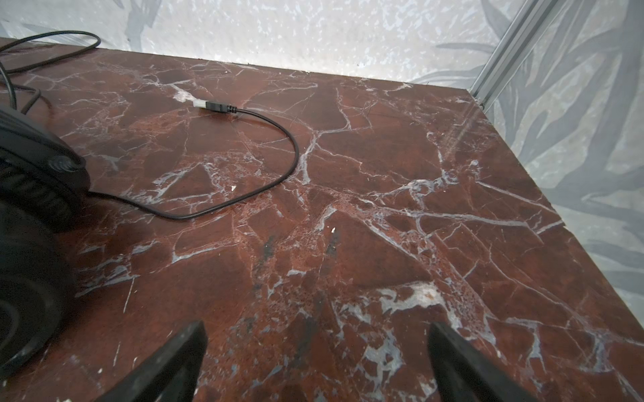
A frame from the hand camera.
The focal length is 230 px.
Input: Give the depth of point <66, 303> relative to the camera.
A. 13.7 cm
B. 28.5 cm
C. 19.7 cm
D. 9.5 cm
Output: A. 13.7 cm
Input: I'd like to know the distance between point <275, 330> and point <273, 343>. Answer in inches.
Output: 0.3 in
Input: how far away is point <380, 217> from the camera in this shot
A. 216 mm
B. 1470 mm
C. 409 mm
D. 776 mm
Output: A. 216 mm
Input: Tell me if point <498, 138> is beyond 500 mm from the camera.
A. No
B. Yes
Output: A. No
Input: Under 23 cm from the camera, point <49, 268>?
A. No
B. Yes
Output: B. Yes
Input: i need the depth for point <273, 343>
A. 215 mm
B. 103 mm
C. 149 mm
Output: C. 149 mm
